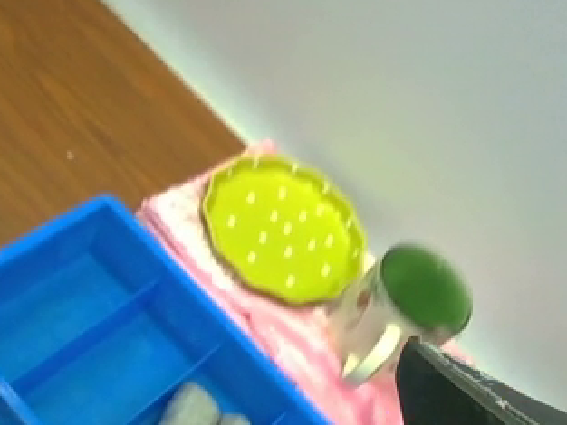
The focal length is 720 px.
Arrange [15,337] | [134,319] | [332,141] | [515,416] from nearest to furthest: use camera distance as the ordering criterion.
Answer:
[515,416] < [15,337] < [134,319] < [332,141]

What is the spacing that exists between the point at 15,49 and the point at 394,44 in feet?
1.422

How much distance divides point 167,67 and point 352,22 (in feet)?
0.861

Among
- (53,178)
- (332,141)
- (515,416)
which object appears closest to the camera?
(515,416)

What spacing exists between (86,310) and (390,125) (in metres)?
0.378

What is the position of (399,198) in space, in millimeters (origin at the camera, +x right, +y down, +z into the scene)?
(128, -15, 825)

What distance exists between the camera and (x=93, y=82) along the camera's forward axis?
84.5cm

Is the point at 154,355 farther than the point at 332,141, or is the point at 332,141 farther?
the point at 332,141

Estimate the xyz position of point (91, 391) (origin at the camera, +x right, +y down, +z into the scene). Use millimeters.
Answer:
(-170, 159, 609)

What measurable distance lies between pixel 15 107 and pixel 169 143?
0.587ft

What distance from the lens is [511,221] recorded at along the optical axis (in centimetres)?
75.4

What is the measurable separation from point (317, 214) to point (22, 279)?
35.9 cm

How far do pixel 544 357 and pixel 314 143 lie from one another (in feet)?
1.142

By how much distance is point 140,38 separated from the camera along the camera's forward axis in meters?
0.928

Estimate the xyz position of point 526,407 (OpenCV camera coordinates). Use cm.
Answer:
(3.5, 2.9, 10.6)

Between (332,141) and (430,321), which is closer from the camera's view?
(430,321)

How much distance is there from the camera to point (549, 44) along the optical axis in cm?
66.2

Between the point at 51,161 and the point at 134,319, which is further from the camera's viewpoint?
the point at 51,161

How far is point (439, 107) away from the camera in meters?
0.750

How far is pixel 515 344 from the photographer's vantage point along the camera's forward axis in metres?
0.810

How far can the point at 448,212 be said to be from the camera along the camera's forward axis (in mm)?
794

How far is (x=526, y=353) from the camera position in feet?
2.645

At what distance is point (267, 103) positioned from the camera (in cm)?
88.3
